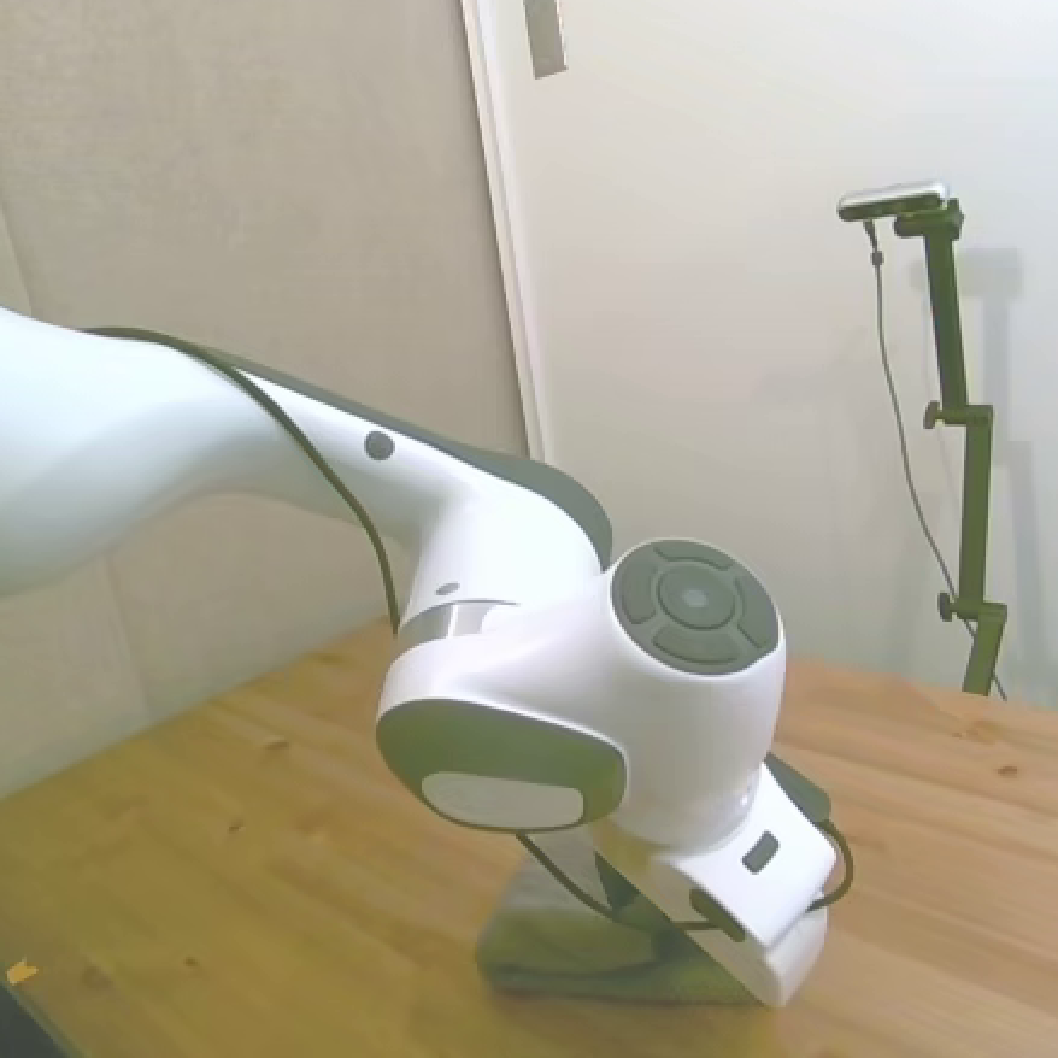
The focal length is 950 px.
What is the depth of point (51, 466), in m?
0.324
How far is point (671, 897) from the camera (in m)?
0.517
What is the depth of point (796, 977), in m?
0.470
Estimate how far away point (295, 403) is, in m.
0.425
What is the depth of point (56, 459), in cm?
32.5
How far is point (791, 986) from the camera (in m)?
0.471
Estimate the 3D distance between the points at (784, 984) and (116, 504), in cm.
37.6
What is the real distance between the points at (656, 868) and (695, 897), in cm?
2.3
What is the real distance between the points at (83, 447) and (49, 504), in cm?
2.3
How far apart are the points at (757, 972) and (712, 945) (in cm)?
3.2
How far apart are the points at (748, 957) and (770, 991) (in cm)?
1.9
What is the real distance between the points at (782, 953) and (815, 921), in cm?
2.6
